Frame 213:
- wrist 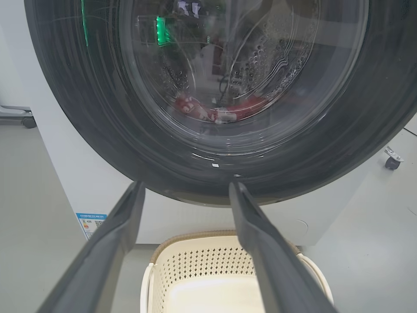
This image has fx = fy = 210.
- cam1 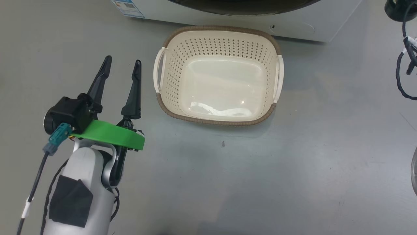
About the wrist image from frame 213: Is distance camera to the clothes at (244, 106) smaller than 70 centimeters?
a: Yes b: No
a
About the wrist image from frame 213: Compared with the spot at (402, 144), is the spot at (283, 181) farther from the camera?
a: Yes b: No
b
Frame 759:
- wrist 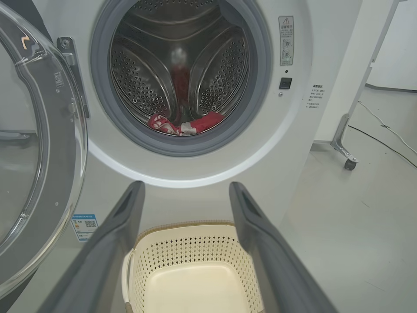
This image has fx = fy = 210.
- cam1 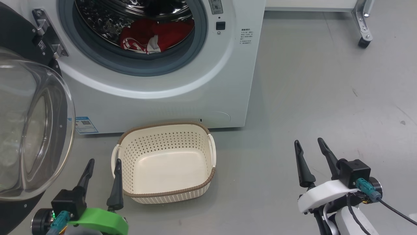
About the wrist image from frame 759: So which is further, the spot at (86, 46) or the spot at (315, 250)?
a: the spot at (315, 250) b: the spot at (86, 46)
a
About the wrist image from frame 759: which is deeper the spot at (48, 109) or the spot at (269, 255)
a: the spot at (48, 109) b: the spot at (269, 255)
a
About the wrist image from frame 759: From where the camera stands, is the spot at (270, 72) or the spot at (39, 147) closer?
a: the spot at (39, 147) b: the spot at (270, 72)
a
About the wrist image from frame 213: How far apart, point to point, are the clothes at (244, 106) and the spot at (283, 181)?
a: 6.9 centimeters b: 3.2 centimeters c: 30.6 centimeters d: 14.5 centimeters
d
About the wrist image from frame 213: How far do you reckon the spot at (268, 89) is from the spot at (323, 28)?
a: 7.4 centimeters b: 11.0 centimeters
b
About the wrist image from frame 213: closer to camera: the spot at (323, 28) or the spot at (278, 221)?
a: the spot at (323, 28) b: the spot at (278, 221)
a
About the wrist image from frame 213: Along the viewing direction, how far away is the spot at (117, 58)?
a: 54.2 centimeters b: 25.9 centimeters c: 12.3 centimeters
b
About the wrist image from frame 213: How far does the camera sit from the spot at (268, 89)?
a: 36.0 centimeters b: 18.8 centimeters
a
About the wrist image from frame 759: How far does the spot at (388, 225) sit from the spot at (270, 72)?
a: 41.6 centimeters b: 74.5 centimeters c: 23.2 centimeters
b
